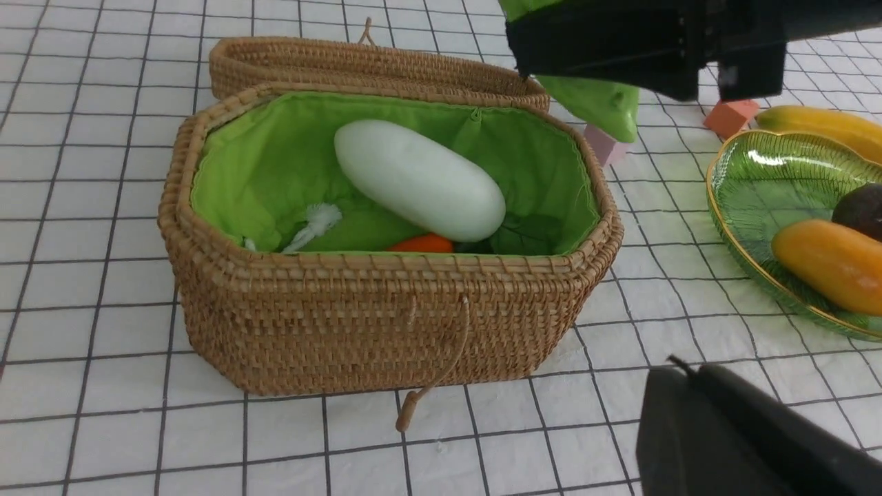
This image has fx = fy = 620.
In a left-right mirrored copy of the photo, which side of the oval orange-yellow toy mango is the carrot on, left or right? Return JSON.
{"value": "right"}

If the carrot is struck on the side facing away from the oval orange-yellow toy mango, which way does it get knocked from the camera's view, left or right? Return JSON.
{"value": "right"}

